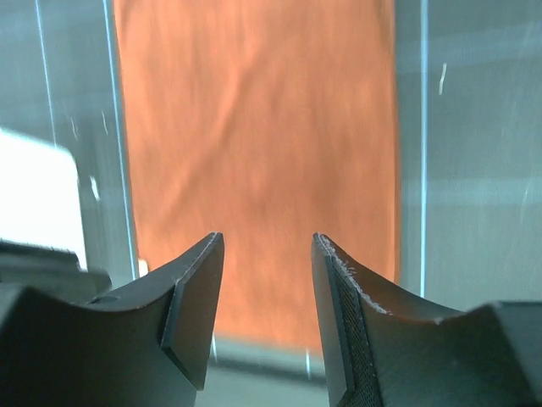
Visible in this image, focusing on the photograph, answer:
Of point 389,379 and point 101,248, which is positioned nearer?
point 389,379

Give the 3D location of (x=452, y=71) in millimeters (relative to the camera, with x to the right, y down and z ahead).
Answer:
(138, -101, 252)

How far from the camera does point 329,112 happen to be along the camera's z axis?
0.926ft

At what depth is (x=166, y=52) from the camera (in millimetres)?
334

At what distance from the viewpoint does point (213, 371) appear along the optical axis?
0.372 meters

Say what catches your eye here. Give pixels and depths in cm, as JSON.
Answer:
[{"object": "towel", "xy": [255, 127], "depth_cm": 30.7}]

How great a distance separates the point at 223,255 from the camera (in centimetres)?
14.8

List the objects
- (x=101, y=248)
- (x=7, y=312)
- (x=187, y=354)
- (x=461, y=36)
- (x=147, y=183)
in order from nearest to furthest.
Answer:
(x=7, y=312) → (x=187, y=354) → (x=461, y=36) → (x=147, y=183) → (x=101, y=248)

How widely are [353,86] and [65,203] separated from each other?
1.208ft

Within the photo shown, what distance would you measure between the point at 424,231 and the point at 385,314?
238mm

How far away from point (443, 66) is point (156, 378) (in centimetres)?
28.0

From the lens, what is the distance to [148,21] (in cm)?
33.5

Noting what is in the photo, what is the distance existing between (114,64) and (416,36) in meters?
0.306

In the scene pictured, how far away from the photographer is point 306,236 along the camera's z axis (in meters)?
0.308

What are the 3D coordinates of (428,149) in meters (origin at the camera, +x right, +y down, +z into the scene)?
(0.125, -0.043, 0.266)

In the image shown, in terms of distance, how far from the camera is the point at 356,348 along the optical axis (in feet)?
0.244

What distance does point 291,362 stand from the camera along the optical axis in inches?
13.25

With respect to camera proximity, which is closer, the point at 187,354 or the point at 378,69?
the point at 187,354
